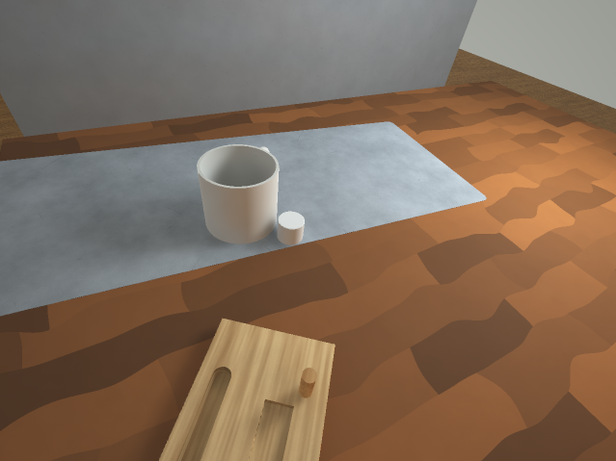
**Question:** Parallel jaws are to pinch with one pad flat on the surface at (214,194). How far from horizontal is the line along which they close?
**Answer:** 0°

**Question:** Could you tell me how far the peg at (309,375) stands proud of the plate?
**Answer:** 2.9 cm

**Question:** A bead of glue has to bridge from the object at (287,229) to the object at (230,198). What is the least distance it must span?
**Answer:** 0.7 cm

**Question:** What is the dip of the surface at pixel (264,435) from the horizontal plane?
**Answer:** 0°

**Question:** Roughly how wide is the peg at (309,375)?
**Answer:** 1.1 cm

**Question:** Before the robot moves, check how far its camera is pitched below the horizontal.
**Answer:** 43°

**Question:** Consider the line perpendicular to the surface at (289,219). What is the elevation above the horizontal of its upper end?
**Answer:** 90°

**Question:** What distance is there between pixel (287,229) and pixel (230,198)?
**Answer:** 7.2 cm

